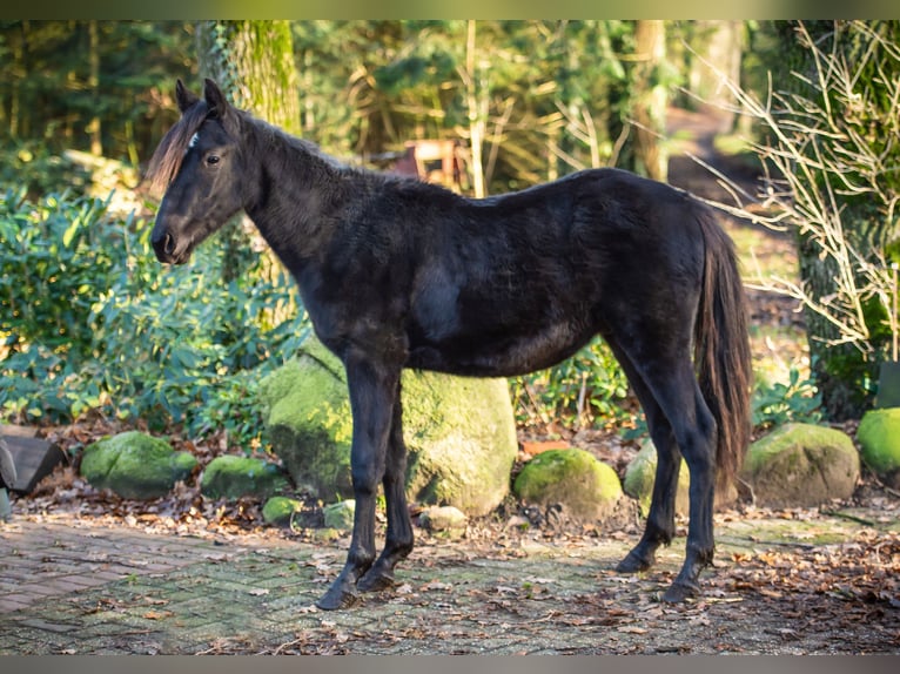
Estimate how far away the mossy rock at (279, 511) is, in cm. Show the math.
Endpoints: (261, 510), (301, 510)
Real size ≈ 24.2 cm
Size in the image = 301 − 261 = 40 px
Focal length ≈ 980 px
Distance from the camera = focal length × real size ÷ size in the image = 980 × 24.2 ÷ 40 = 592.9 cm
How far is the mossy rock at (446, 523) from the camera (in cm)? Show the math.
Endpoints: (419, 515), (467, 526)
Real size ≈ 29.2 cm
Size in the image = √((467 − 419)² + (526 − 515)²) = 49 px
Distance from the camera = focal length × real size ÷ size in the image = 980 × 29.2 ÷ 49 = 584.0 cm
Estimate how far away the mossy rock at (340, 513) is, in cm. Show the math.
Endpoints: (322, 512), (354, 512)
Real size ≈ 19.0 cm
Size in the image = 354 − 322 = 32 px
Distance from the camera = focal length × real size ÷ size in the image = 980 × 19.0 ÷ 32 = 581.9 cm
